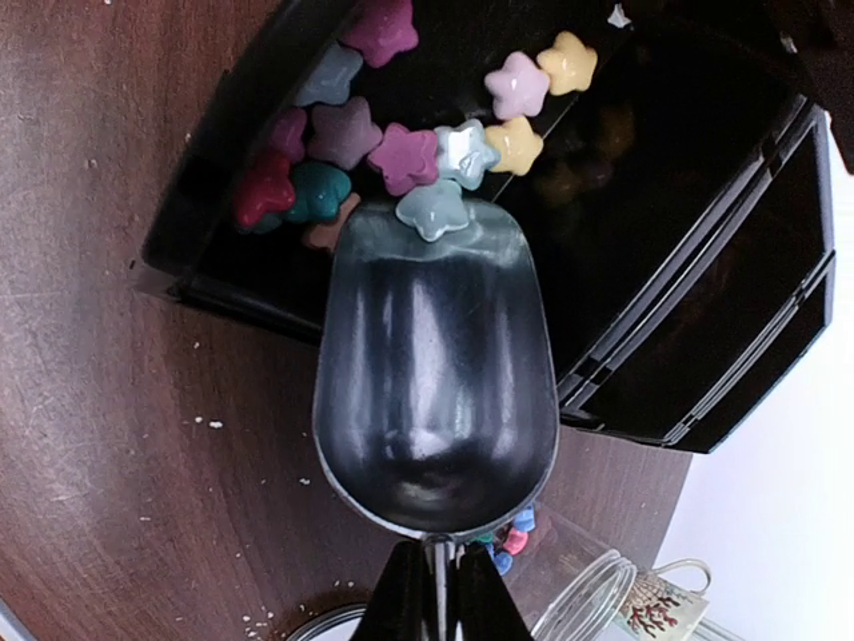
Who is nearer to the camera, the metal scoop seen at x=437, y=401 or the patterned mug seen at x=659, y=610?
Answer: the metal scoop
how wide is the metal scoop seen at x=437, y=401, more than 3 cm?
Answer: yes
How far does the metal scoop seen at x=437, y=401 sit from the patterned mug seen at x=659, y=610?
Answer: about 52.2 cm
